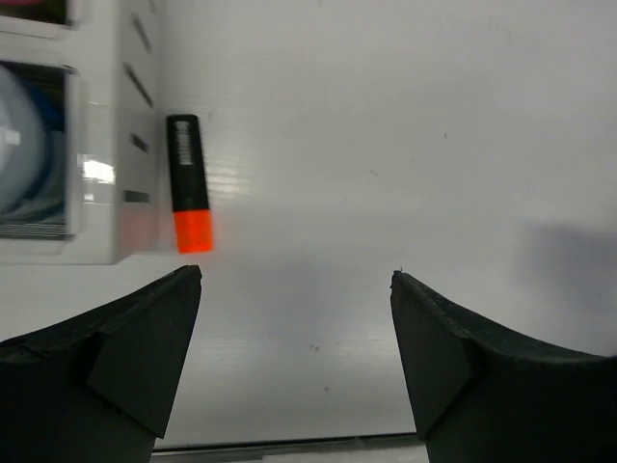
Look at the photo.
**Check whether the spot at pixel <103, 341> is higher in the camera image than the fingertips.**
No.

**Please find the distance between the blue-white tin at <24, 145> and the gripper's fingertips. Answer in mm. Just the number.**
106

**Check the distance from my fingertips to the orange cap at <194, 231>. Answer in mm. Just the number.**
161

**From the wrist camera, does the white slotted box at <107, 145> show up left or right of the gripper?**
left

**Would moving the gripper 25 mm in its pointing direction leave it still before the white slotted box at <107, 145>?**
Yes.

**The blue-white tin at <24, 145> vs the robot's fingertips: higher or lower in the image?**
Higher.

